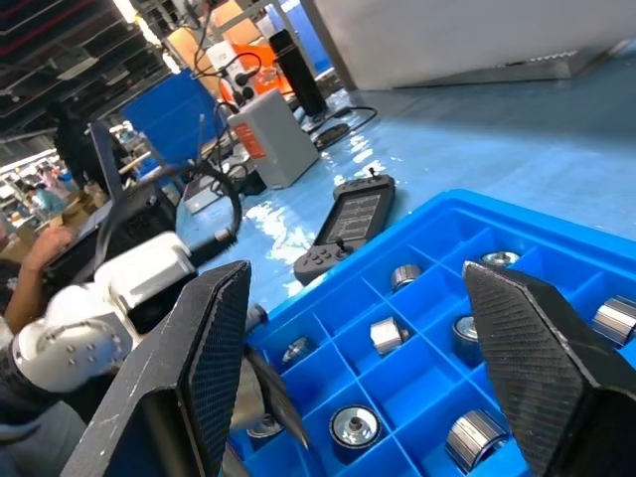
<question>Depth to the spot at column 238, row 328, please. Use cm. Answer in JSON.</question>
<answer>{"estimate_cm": 9}</answer>
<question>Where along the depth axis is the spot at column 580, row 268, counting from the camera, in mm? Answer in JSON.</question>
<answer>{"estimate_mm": 251}</answer>
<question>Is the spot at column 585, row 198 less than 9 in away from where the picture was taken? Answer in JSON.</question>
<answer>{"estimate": false}</answer>
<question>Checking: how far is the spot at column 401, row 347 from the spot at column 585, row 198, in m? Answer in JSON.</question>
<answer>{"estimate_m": 0.24}</answer>
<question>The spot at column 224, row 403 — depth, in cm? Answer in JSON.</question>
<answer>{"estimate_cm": 8}</answer>
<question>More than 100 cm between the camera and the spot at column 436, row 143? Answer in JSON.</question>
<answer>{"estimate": false}</answer>
